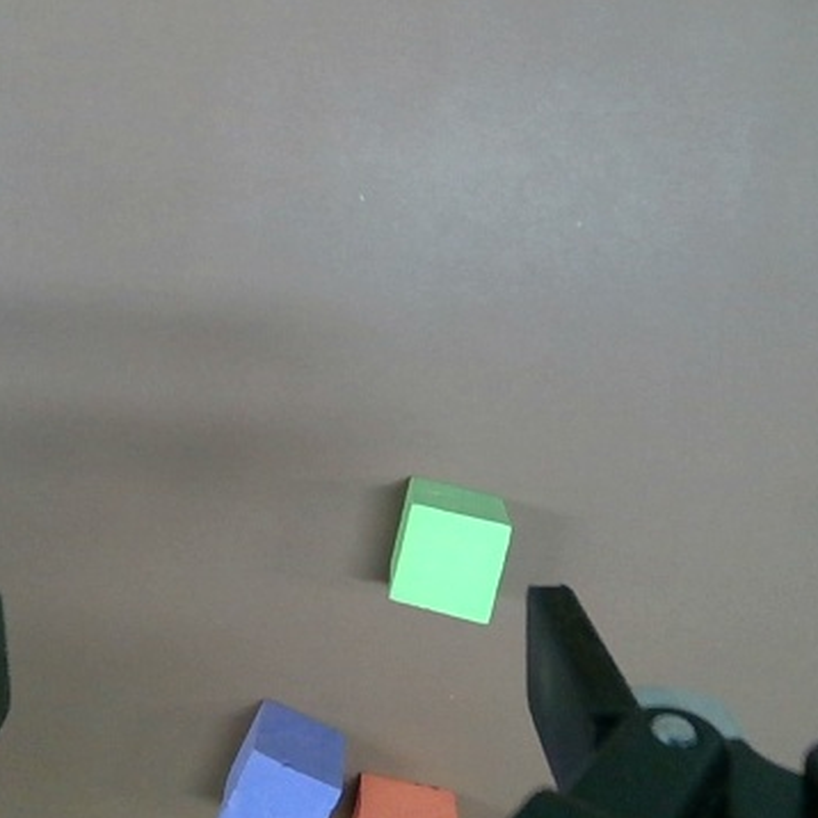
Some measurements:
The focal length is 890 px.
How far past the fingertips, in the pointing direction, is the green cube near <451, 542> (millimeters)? The green cube near <451, 542> is 334 millimeters ahead.
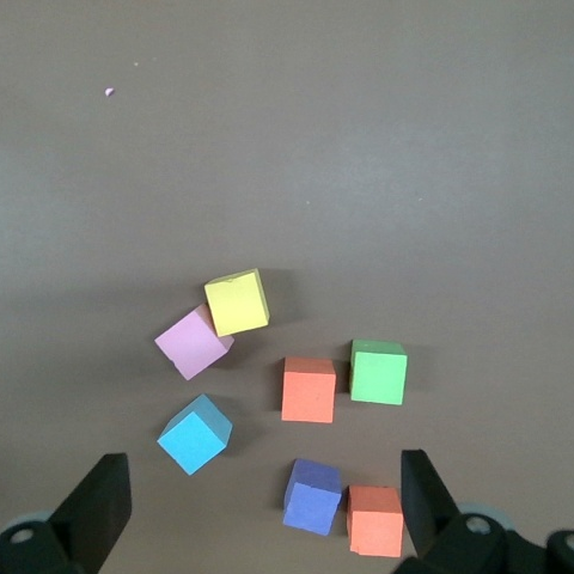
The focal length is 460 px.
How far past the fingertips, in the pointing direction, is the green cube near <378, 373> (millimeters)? The green cube near <378, 373> is 366 millimeters ahead.
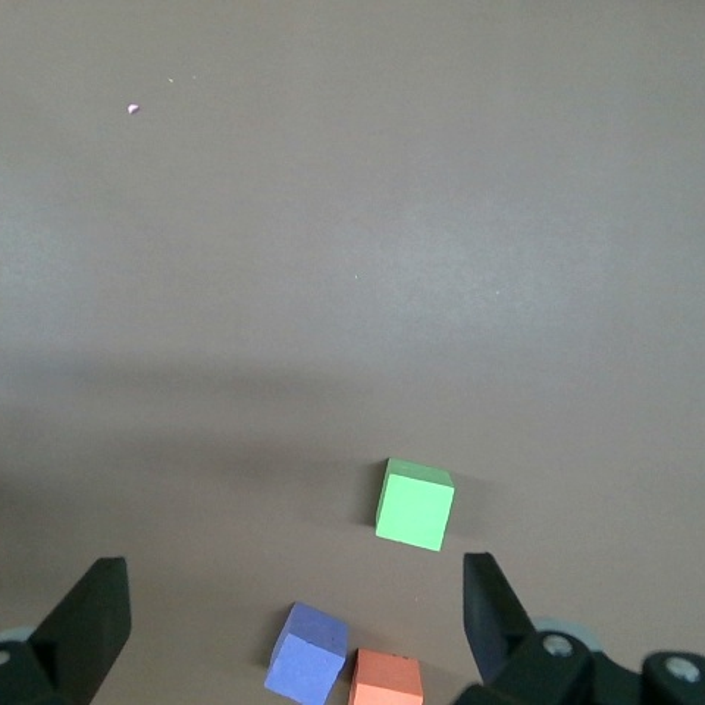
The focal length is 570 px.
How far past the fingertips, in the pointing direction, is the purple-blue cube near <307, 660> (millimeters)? The purple-blue cube near <307, 660> is 328 millimeters ahead.
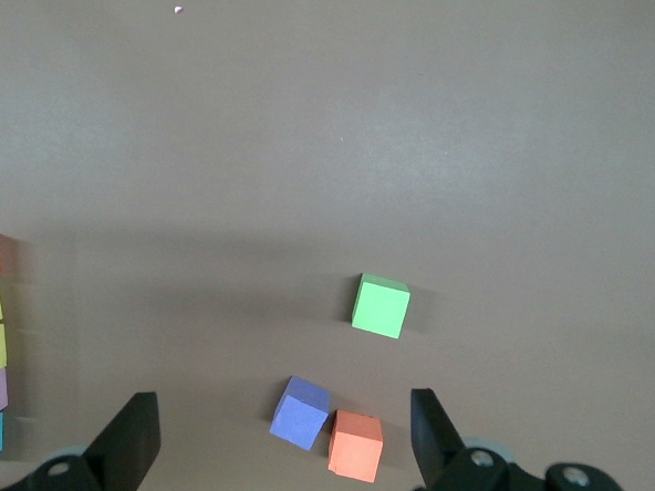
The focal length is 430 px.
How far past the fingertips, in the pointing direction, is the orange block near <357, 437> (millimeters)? The orange block near <357, 437> is 363 millimeters ahead.
